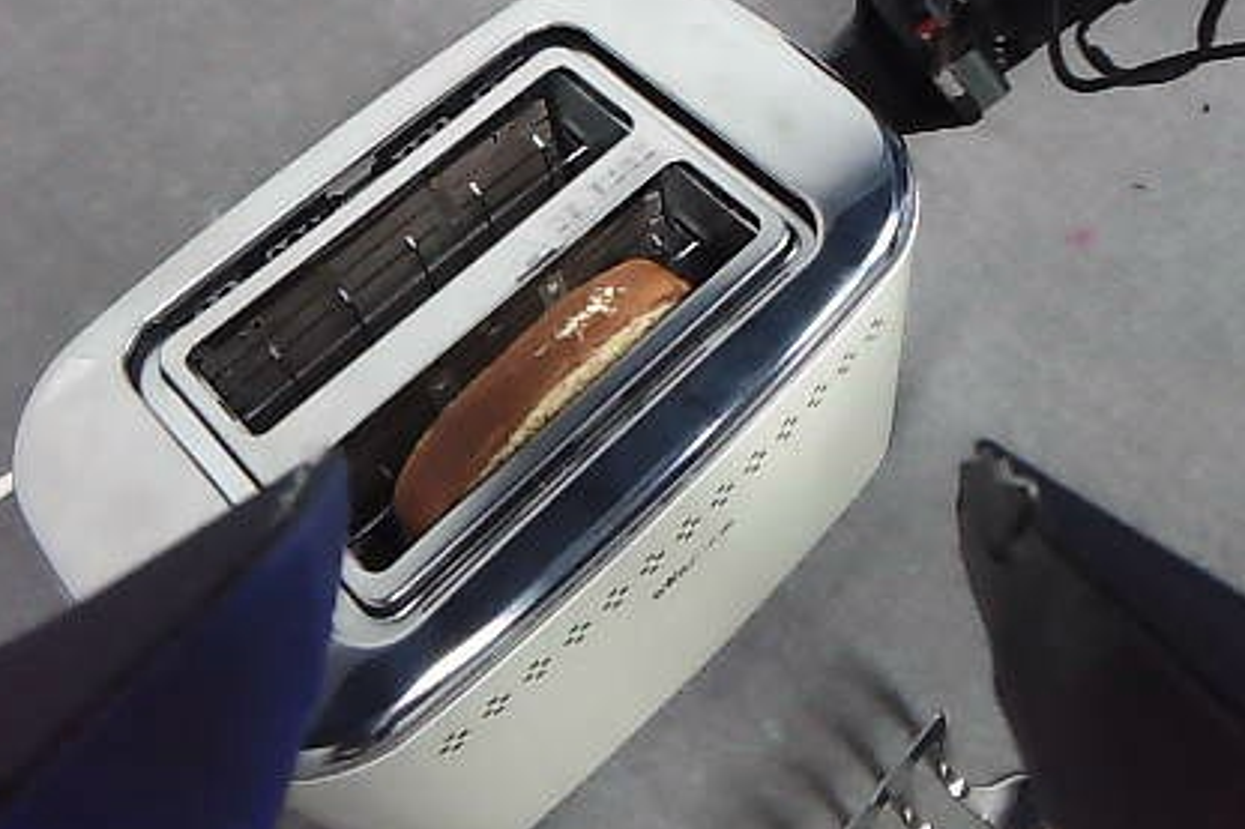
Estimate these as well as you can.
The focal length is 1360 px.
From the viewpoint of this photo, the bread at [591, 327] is 0.373 m away.
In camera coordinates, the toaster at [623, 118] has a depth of 0.410 m.
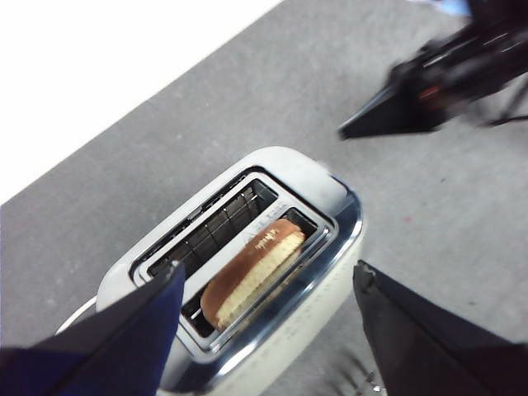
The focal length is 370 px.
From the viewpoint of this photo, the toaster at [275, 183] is 0.383 m away.
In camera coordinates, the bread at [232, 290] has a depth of 0.276 m.
